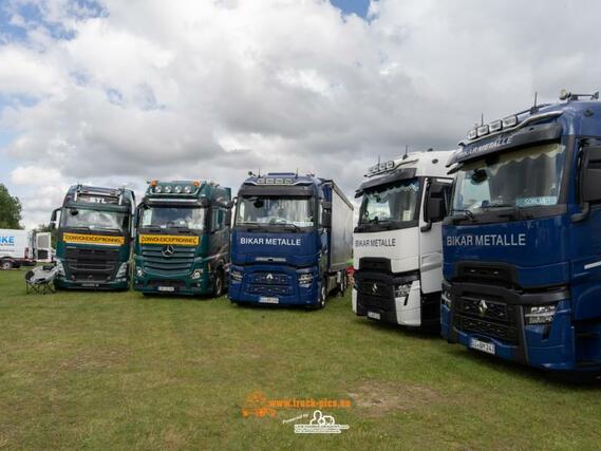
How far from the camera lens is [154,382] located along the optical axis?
562cm

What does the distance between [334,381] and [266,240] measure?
19.6 ft

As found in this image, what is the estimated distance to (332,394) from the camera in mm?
5351

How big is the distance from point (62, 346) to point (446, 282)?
602 cm

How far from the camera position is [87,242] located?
1497cm

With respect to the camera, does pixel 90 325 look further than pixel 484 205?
Yes

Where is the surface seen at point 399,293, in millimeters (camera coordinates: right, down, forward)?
(1777, 1212, 8596)

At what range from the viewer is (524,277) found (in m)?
5.76

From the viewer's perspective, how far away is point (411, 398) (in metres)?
5.28

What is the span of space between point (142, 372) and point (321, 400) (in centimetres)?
244

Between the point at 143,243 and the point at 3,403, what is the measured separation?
9.01m

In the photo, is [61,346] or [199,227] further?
[199,227]

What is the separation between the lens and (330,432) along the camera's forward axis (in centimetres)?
428

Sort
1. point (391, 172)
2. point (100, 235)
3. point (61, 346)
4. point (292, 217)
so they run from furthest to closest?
point (100, 235) → point (292, 217) → point (391, 172) → point (61, 346)

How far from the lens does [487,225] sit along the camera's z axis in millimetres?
6251

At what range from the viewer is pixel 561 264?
545cm

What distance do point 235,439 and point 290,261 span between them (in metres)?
7.42

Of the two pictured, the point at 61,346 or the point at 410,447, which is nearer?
the point at 410,447

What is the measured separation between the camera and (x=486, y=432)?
4.37 metres

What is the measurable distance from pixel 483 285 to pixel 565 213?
4.67 feet

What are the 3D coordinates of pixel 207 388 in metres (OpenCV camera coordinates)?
(-1.06, 1.86, 5.45)

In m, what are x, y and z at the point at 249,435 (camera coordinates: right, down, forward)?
(-0.44, 1.82, 4.15)

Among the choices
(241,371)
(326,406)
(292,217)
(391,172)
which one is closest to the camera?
(326,406)
